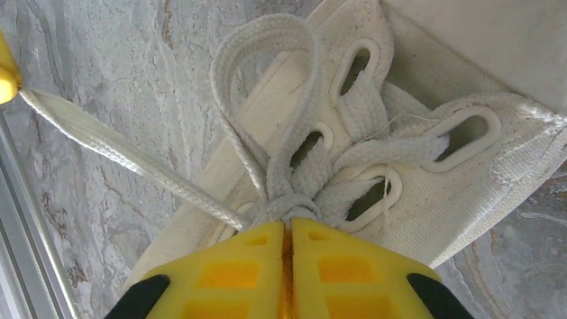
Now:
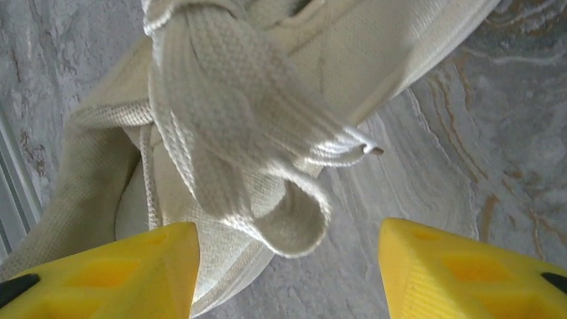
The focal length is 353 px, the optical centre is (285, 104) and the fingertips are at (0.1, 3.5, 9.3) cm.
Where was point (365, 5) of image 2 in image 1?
[418, 220]
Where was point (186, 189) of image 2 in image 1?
out of view
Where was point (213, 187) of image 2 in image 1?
out of view
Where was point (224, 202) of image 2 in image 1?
out of view
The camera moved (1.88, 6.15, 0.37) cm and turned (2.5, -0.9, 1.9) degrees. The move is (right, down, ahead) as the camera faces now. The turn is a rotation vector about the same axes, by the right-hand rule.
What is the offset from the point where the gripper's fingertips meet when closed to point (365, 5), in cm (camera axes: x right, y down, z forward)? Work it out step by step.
In image 1: (418, 220)
Lens distortion: small
Without the rotation = (418, 220) rotated by (-2.5, 0.9, -1.9) degrees = (431, 233)
Shift in y = 233 − 5 = 228 px
Pixels from centre = 233 − 104 = 129 px
Depth = (focal length × move down − pixels from centre × move ahead) ÷ shift = (353 × 6.15 − 129 × 0.37) ÷ 228 = (2170.95 − 47.73) ÷ 228 = 2123.22 ÷ 228 = 9.3 cm
Right of the camera = (x − centre x) × depth ÷ focal length = (365 − 285) × 9.3 ÷ 353 = 2.1 cm
Down from the camera = (y − centre y) × depth ÷ focal length = (5 − 104) × 9.3 ÷ 353 = -2.6 cm
From the fingertips = (right, down, depth) − fingertips = (2.1, -2.6, 9.3) − (0.1, 3.5, 9.3) = (2.0, -6.1, 0.0) cm
Between the fingers? no
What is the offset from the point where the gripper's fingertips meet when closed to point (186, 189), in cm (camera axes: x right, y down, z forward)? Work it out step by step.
In image 1: out of view, so can't triangulate
Depth ≈ 9.2 cm
Right of the camera = (x − centre x) × depth ÷ focal length = (186 − 285) × 9.2 ÷ 353 = -2.6 cm
Down from the camera = (y − centre y) × depth ÷ focal length = (189 − 104) × 9.2 ÷ 353 = 2.2 cm
From the fingertips = (right, down, depth) − fingertips = (-2.6, 2.2, 9.2) − (0.1, 3.5, 9.3) = (-2.7, -1.3, -0.1) cm
Between the fingers? maybe
